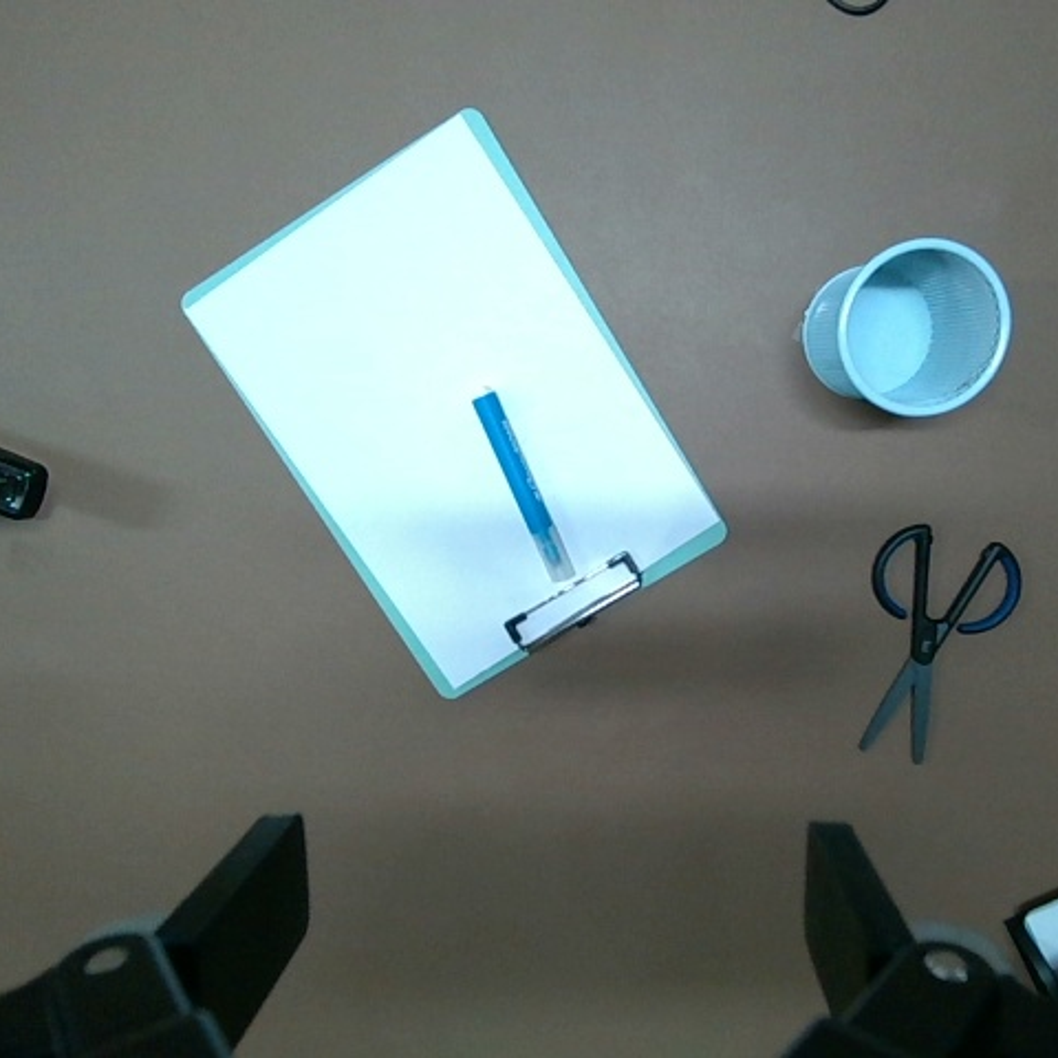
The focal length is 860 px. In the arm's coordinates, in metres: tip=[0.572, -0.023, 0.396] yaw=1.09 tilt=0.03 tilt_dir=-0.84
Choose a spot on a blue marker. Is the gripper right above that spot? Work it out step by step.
Blue marker: at (490, 408)
Where the gripper would land: (604, 537)
Offset right in the image ≈ -0.069 m
Offset up in the image ≈ 0.083 m
Image right, in the arm's axes = (cos(yaw), sin(yaw)) = (cos(1.09), sin(1.09)) = (0.462, 0.887)
Image up, in the arm's axes = (-sin(yaw), cos(yaw)) = (-0.887, 0.462)
Move = offset right · image right + offset up · image up = -0.069 · (0.462, 0.887) + 0.083 · (-0.887, 0.462) = (-0.105, -0.023) m
New position = tip + move = (0.572, -0.023) + (-0.105, -0.023) = (0.467, -0.046) m
Length of the move = √((-0.105)² + (-0.023)²) = 0.107 m
Lined up (within 0.02 m)? 0.107 ≥ 0.02, so no
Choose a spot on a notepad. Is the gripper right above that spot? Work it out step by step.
Notepad: at (422, 292)
Where the gripper would land: (604, 537)
Offset right in the image ≈ -0.112 m
Offset up in the image ≈ 0.156 m
Image right, in the arm's axes = (cos(yaw), sin(yaw)) = (cos(1.09), sin(1.09)) = (0.462, 0.887)
Image up, in the arm's axes = (-sin(yaw), cos(yaw)) = (-0.887, 0.462)
Move = offset right · image right + offset up · image up = -0.112 · (0.462, 0.887) + 0.156 · (-0.887, 0.462) = (-0.190, -0.027) m
New position = tip + move = (0.572, -0.023) + (-0.190, -0.027) = (0.382, -0.050) m
Length of the move = √((-0.190)² + (-0.027)²) = 0.192 m
Lined up (within 0.02 m)? 0.192 ≥ 0.02, so no
